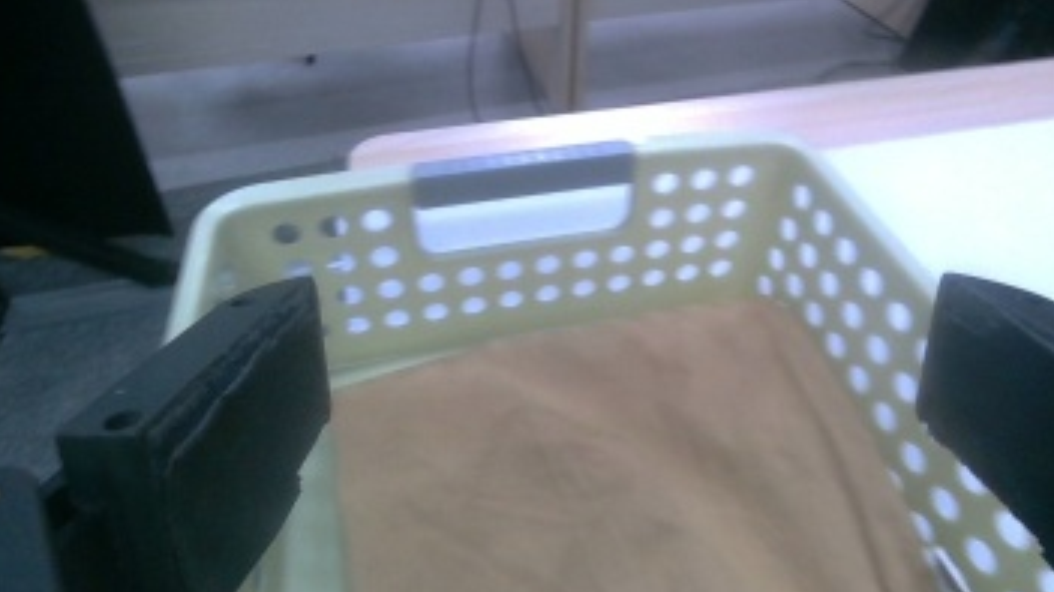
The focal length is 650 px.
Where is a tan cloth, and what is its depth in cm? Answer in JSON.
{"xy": [620, 470], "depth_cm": 20.6}
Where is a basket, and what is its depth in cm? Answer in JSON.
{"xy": [472, 250], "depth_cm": 24.1}
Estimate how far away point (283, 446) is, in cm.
7.9
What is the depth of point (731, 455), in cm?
21.2
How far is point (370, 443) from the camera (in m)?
0.212
